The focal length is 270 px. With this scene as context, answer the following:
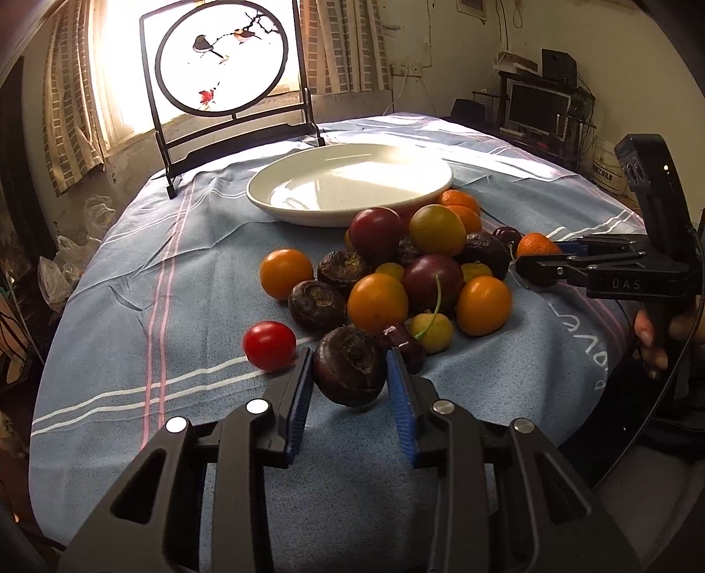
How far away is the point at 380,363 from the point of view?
116 mm

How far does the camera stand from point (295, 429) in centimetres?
7.6

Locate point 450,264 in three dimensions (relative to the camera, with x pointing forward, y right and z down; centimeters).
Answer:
(16.4, 6.4, -1.6)

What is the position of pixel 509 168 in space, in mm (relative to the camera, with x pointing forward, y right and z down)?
(409, 301, -229)

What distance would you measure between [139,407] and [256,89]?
2.063 feet

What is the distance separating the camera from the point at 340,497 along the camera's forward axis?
0.09 m

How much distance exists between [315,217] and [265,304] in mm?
89

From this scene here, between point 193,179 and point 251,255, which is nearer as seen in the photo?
point 251,255

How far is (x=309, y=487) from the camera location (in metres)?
0.09

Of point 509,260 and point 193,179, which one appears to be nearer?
point 509,260

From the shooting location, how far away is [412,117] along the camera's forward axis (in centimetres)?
77.8

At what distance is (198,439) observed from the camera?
2.55 inches

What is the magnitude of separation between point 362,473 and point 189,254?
277 mm

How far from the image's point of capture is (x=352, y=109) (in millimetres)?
1148

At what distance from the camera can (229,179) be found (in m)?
0.44

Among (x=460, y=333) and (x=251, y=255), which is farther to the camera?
(x=251, y=255)

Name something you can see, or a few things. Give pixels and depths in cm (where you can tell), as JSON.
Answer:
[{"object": "dark water chestnut", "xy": [350, 365]}, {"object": "monitor", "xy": [536, 105], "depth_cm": 103.3}, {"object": "window", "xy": [110, 87]}, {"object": "white plate", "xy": [307, 210], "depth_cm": 23.1}]

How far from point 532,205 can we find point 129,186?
4.960 ft
